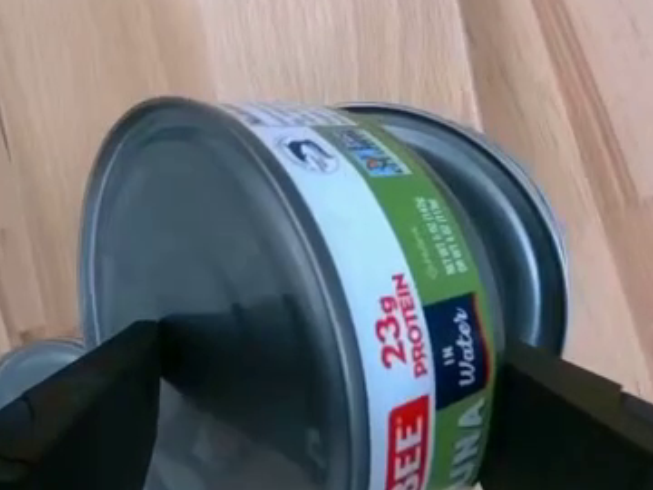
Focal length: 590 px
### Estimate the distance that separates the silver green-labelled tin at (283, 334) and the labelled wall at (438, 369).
The distance is about 0.022 metres.

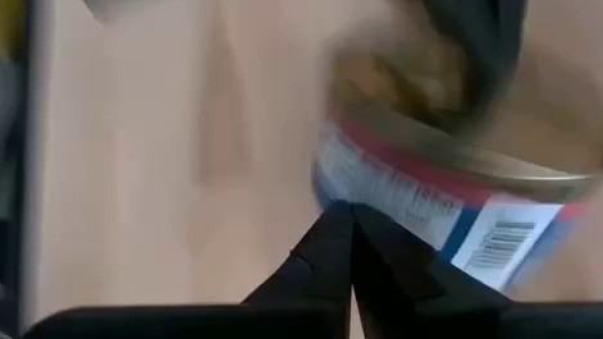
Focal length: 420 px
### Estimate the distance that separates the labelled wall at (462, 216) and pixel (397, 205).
The distance is about 0.016 metres.

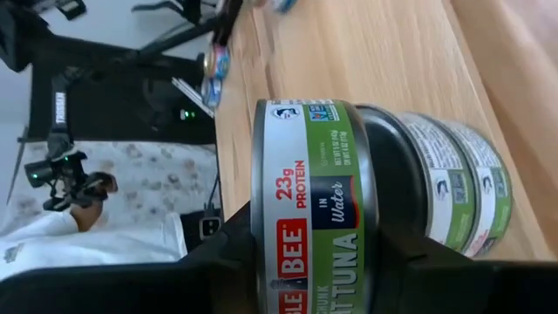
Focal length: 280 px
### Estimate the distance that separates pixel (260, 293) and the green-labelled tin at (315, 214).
The distance is about 0.025 metres.

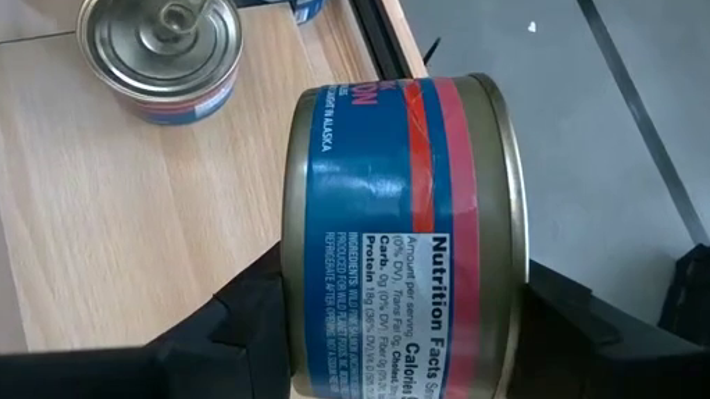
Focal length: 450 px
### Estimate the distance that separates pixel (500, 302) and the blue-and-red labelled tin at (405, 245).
The distance is about 0.020 metres.

